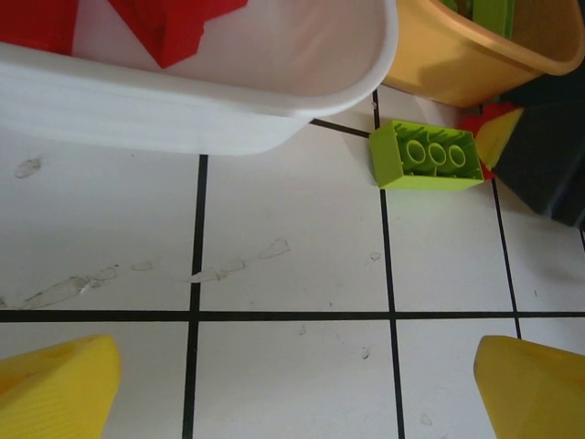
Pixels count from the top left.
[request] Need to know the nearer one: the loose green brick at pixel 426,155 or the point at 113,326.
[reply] point at 113,326
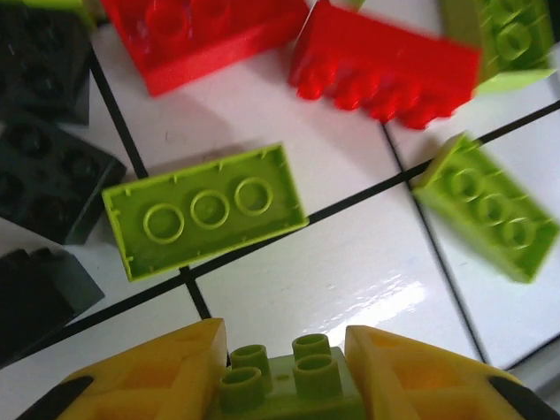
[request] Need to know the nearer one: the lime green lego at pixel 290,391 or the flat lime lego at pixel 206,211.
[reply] lime green lego
